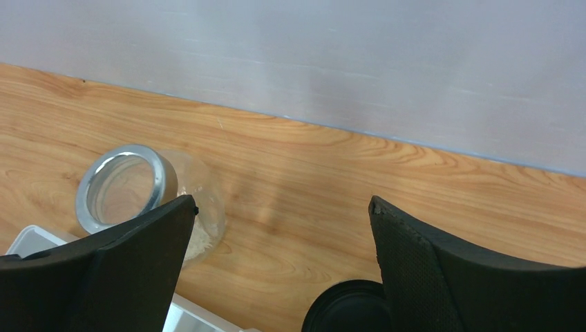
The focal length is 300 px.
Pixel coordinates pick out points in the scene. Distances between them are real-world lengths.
line length point <81, 54> to point <79, 61>: 27 millimeters
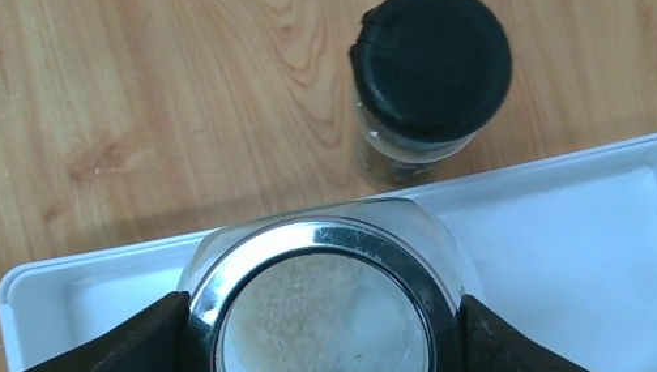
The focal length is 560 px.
line length point <97, 153> to point <571, 325>: 217 millimeters
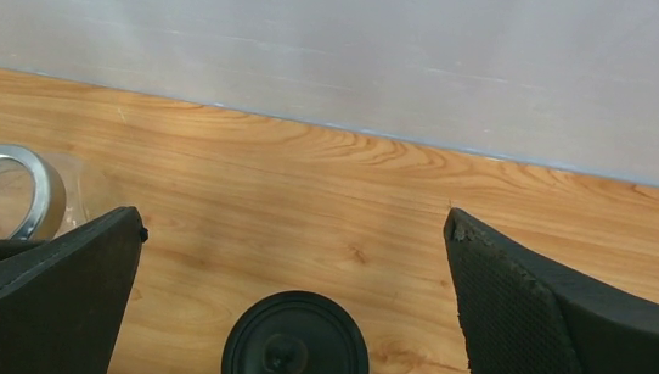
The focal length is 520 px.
line length point <153, 193> to point <593, 171>: 306 millimeters
